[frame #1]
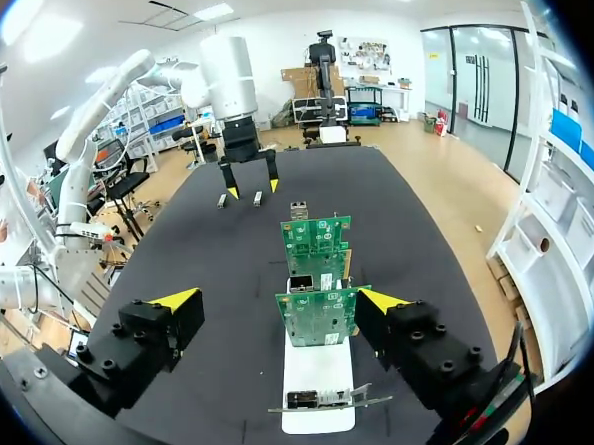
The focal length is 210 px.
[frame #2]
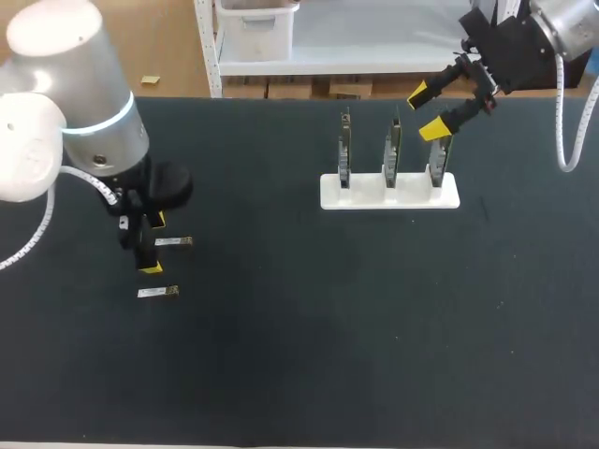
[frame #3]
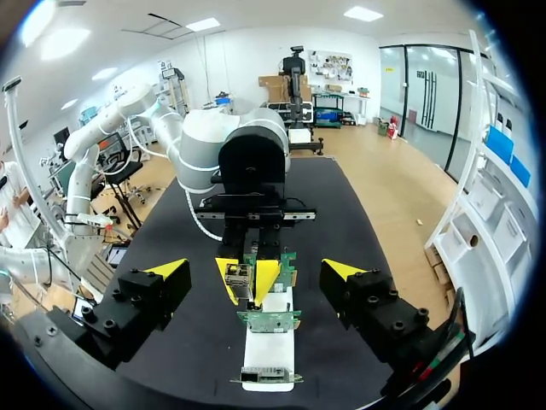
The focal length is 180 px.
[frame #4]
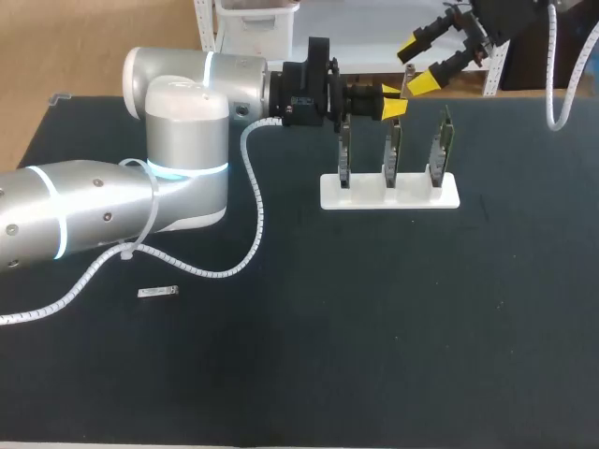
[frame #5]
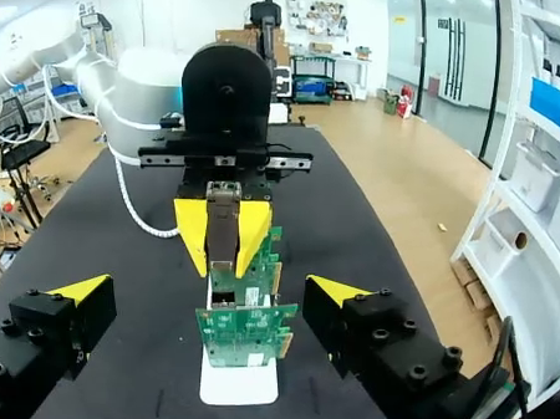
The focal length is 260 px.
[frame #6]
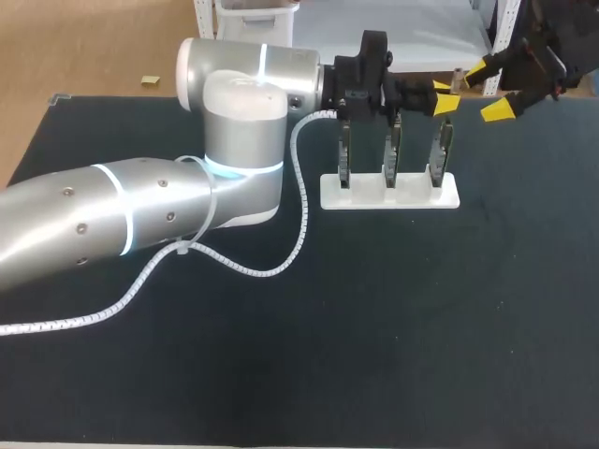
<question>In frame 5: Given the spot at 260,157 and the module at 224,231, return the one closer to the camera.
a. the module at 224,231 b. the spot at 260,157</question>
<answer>a. the module at 224,231</answer>
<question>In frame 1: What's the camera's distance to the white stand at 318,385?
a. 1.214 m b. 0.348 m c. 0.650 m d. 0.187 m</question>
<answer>d. 0.187 m</answer>
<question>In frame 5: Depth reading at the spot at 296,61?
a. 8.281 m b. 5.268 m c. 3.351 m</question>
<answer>c. 3.351 m</answer>
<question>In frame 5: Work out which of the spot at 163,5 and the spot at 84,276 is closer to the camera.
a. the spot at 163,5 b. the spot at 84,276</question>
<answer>b. the spot at 84,276</answer>
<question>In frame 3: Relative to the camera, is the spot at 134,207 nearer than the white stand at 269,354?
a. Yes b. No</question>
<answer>b. No</answer>
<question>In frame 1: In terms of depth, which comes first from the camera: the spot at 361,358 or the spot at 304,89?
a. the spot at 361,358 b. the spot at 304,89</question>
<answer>a. the spot at 361,358</answer>
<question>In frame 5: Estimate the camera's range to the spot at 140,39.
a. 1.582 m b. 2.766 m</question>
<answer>b. 2.766 m</answer>
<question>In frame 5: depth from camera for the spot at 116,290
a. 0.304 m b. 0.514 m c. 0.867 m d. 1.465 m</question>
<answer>a. 0.304 m</answer>
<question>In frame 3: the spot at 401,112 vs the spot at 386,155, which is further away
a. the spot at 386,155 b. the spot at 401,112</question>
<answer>b. the spot at 401,112</answer>
